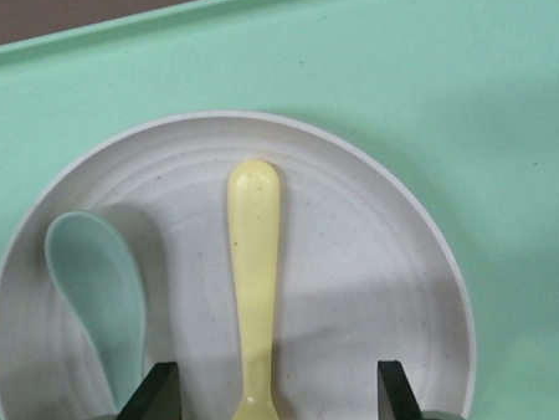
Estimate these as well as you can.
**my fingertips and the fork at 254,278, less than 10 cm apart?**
yes

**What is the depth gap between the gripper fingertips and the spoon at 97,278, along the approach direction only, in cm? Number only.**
3.9

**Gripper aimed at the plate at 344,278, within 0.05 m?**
yes

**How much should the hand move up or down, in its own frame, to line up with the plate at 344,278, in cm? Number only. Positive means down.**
-2.2

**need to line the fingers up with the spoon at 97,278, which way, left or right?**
left

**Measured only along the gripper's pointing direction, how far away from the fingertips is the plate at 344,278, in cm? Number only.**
4.9

